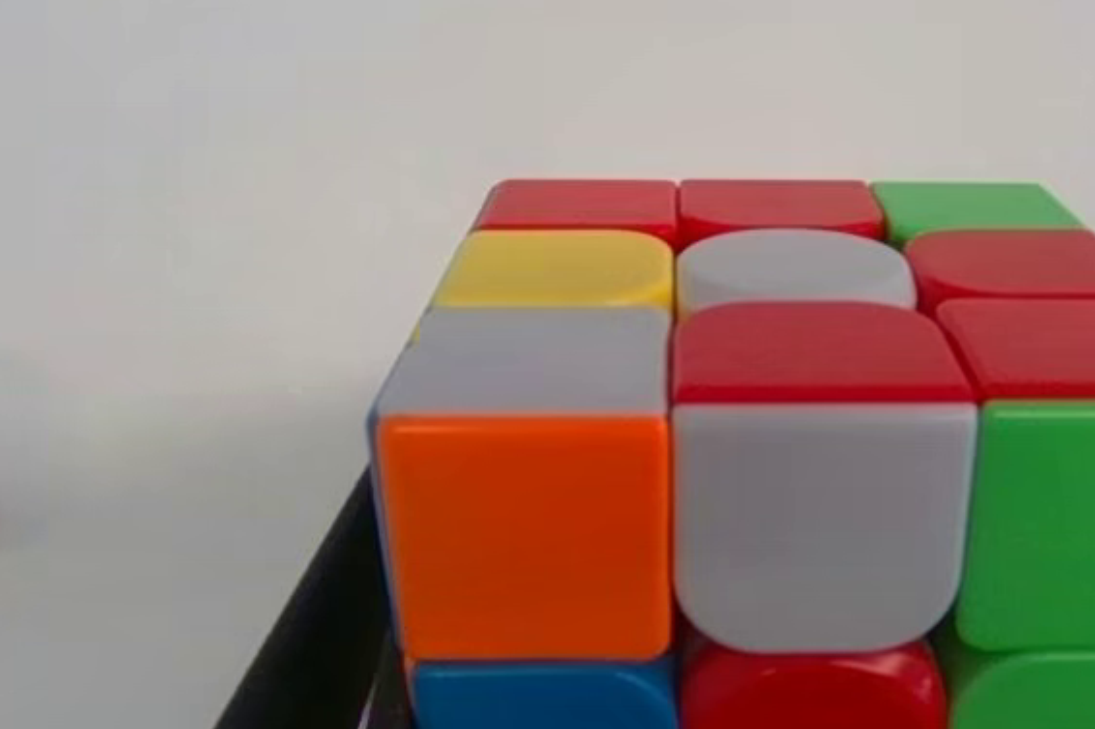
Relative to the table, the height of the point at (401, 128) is 0.0 cm.
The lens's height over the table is 24.2 cm.
